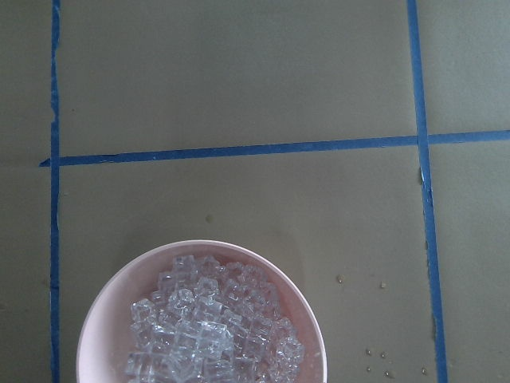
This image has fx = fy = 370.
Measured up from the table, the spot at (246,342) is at four centimetres.
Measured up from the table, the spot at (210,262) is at six centimetres.
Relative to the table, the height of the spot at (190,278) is five centimetres.
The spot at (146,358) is four centimetres above the table.
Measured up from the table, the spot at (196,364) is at five centimetres.
